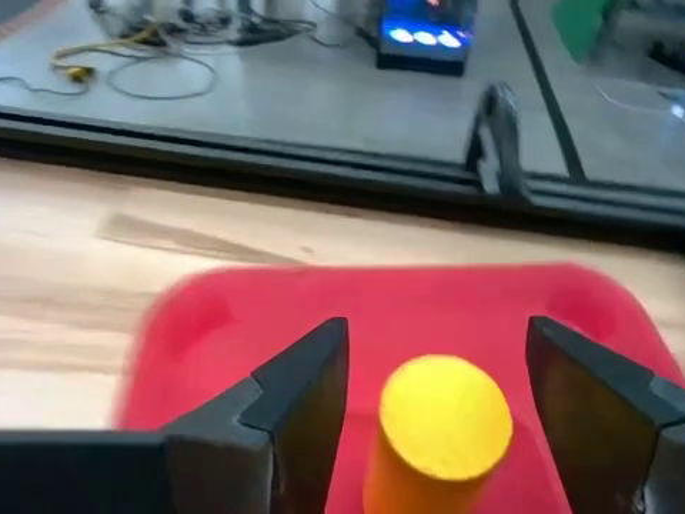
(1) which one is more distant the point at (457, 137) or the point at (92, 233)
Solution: The point at (457, 137)
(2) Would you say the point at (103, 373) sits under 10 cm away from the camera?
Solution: No
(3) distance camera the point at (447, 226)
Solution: About 23.9 cm
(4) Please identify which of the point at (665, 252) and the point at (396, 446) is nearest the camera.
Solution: The point at (396, 446)
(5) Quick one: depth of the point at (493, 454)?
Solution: About 9.1 cm
